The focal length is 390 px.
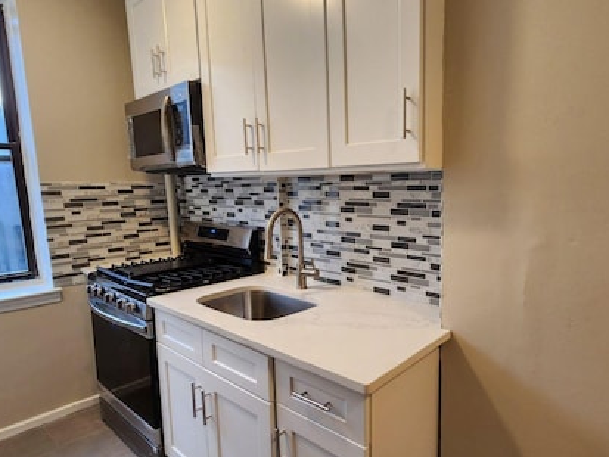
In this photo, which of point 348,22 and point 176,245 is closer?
point 348,22

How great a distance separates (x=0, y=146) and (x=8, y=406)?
1396 mm

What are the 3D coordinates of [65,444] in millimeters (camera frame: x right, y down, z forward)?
(-1225, 1134, 2204)

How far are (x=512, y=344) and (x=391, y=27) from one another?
96cm

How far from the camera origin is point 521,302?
994 millimetres

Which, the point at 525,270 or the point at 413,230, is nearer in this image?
the point at 525,270

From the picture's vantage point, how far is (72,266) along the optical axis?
248 cm

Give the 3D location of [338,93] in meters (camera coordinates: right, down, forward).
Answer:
(0.12, -0.43, 1.27)

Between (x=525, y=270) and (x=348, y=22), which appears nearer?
(x=525, y=270)

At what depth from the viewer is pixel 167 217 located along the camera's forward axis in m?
2.82

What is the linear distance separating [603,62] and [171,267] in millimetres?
2105

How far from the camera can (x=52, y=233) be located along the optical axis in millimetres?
2400

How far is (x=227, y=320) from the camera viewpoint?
142 centimetres

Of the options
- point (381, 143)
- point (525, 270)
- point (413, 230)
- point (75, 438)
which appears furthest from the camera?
point (75, 438)

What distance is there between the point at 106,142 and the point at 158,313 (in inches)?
52.7

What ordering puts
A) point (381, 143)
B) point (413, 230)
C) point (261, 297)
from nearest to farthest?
point (381, 143) < point (413, 230) < point (261, 297)

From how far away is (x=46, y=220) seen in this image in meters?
2.39

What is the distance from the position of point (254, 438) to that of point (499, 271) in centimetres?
96

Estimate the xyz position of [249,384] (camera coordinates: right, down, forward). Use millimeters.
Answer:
(-167, 506, 1288)

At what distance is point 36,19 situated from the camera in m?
2.33

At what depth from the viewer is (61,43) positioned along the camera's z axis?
241 cm

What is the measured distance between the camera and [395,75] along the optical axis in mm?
1098

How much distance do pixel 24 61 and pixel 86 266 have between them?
113 cm
